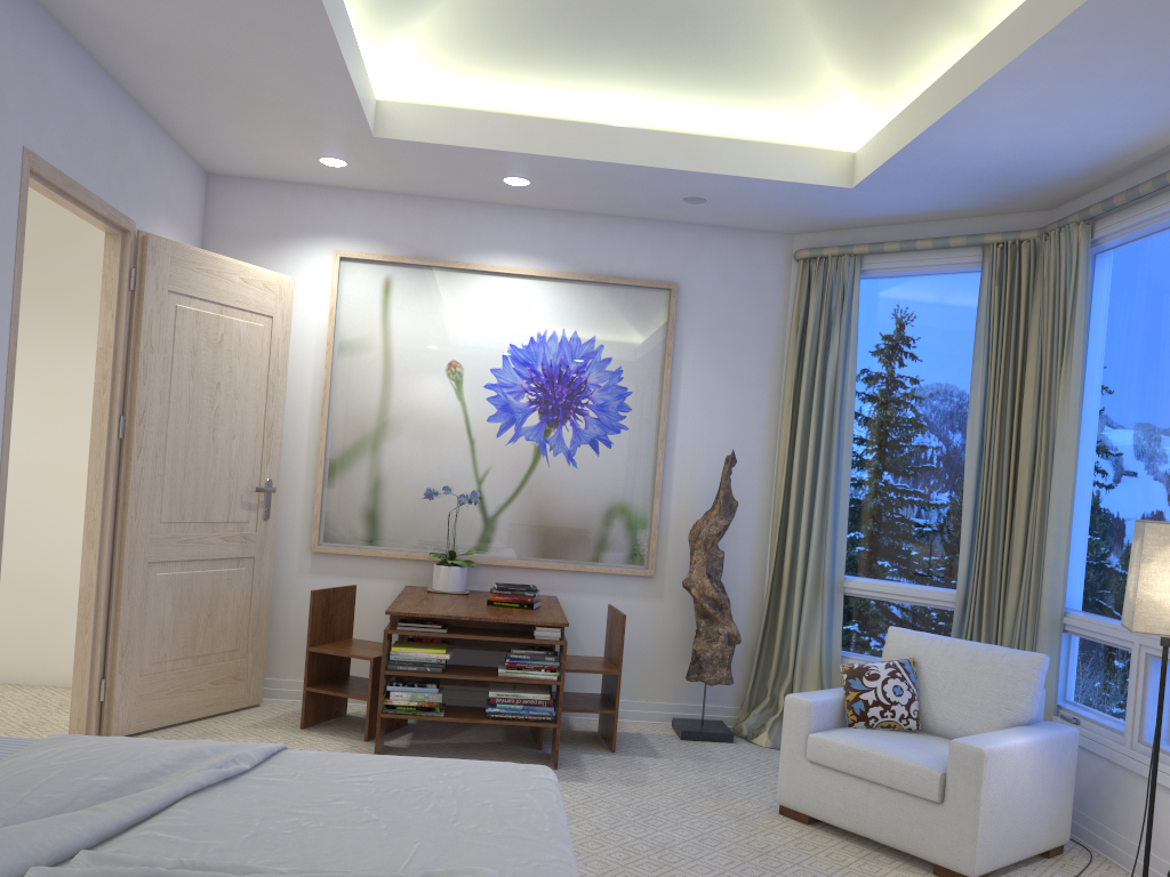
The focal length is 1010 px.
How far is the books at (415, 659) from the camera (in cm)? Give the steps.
Edges: (388, 657), (448, 660)
True size: about 24.4 cm
Apparent size = sqrt((448 - 388)^2 + (660 - 657)^2) = 60 px
Distance = focal length * true size / apparent size = 1010 * 24.4 / 60 = 410.7 cm
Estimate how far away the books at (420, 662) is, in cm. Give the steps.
Edges: (388, 660), (445, 665)
True size: about 23.5 cm
Apparent size = sqrt((445 - 388)^2 + (665 - 660)^2) = 57 px
Distance = focal length * true size / apparent size = 1010 * 23.5 / 57 = 416.4 cm
